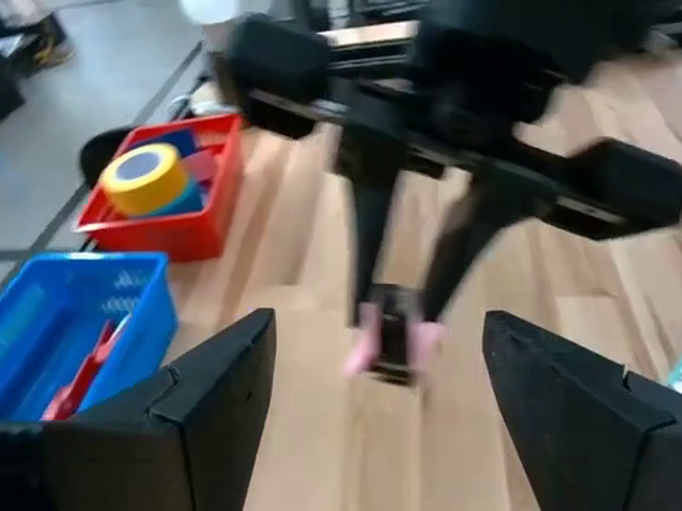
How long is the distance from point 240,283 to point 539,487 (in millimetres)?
302

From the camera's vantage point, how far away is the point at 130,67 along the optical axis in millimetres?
3235

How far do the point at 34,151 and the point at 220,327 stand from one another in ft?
9.339

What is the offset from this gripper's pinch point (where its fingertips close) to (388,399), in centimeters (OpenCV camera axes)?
(1.8, 6.6, 16.4)

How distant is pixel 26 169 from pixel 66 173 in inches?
12.20

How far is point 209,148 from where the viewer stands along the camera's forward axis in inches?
17.30

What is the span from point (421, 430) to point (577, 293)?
14.3cm

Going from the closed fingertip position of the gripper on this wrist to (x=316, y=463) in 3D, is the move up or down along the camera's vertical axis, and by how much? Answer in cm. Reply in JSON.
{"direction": "down", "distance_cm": 9.5}

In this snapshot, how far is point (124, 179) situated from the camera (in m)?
0.355

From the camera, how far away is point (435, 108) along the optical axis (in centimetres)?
18.0

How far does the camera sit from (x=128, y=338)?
27.2cm

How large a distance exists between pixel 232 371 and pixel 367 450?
0.666ft

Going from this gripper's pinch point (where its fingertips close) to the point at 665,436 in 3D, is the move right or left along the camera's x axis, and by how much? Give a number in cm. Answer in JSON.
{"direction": "right", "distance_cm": 3.0}

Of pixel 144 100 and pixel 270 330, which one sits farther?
pixel 144 100

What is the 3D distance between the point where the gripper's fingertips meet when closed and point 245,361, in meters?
0.039

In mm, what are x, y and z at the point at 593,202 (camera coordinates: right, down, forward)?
(105, -22, 191)

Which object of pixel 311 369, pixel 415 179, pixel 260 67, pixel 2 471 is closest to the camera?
pixel 2 471

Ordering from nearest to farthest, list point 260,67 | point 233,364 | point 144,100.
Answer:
1. point 233,364
2. point 260,67
3. point 144,100

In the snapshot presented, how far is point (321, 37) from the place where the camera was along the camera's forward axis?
6.75 inches

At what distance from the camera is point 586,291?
30.4 cm

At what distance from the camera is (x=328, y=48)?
0.171 metres

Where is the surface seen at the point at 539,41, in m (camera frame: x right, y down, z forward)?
(0.060, -0.065, 0.140)

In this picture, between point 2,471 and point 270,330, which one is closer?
point 2,471

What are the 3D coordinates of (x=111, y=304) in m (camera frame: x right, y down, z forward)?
(-0.173, 0.037, 0.345)

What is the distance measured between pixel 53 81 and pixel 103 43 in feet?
2.066

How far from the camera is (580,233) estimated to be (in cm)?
22.3
